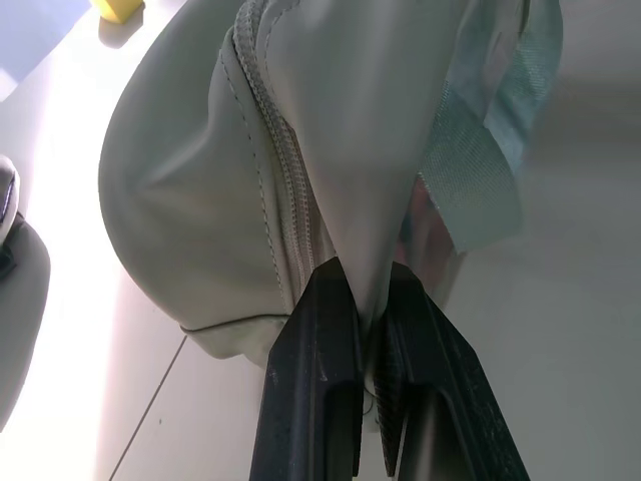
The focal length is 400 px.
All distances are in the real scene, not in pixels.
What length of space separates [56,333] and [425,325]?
0.283 metres

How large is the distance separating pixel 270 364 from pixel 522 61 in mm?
181

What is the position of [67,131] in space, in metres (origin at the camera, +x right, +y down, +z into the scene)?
(-0.252, -0.111, 0.389)

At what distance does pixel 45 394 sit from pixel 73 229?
5.11 inches

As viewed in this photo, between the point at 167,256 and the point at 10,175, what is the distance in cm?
26.7

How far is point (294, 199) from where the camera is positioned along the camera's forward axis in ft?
0.315

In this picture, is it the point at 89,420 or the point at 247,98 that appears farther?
the point at 89,420

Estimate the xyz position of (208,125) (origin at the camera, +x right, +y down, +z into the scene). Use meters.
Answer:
(-0.027, -0.028, 0.095)

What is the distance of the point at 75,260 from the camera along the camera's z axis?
0.296 m

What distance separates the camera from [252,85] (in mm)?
86

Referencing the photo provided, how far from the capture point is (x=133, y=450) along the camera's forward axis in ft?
0.678

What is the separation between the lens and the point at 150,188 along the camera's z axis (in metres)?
0.105

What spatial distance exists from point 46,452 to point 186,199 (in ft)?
0.695

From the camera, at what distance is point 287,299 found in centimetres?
12.0

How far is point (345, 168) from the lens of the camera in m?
0.067

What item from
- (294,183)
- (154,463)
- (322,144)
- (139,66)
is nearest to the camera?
(322,144)

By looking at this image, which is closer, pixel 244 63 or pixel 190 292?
pixel 244 63

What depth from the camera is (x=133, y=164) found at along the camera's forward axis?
108 mm

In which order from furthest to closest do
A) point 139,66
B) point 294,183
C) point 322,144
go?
point 139,66 > point 294,183 > point 322,144

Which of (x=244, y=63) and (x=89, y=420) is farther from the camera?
(x=89, y=420)

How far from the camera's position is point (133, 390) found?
22.6 centimetres

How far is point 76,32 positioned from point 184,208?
1.828ft

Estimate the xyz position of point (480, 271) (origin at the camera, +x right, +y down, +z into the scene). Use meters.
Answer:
(0.081, 0.014, 0.201)
